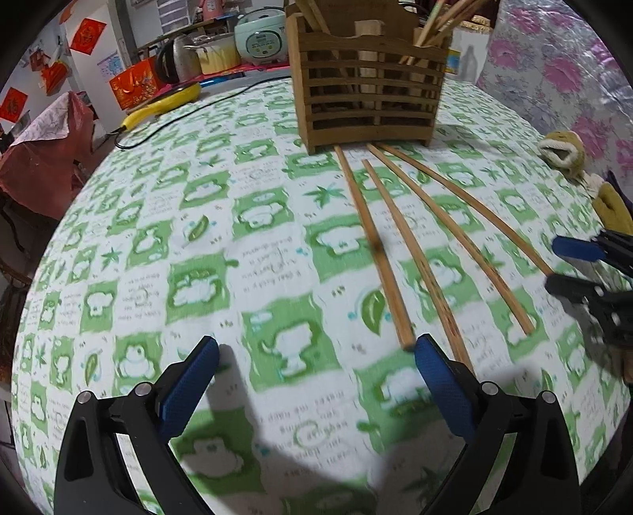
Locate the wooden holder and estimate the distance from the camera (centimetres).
(368, 75), 15.8 centimetres
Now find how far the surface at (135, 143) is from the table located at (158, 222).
31.1 centimetres
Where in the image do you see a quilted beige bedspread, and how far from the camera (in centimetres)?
I don't see a quilted beige bedspread.
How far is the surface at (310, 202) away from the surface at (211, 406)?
14.4 centimetres
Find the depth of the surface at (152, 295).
13.0 centimetres
